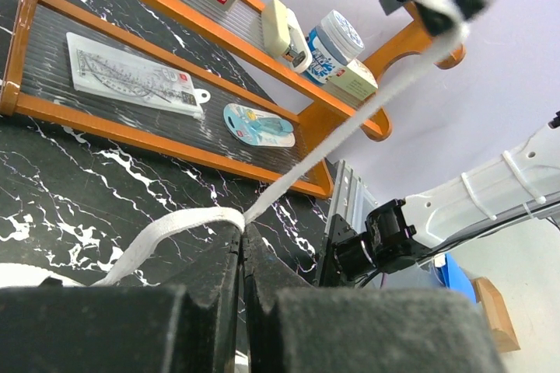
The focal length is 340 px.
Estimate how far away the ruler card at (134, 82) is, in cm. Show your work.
Actual size ≈ 17.5 cm
Opposite edges: (69, 59), (201, 106)
Size in pixels = √((201 − 69)² + (106 − 59)²) = 140 px
Distance = focal length × actual size / size in pixels = 340 × 17.5 / 140 = 42.5 cm
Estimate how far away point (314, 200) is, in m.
0.616
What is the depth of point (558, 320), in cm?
202.0
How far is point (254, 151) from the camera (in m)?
0.530
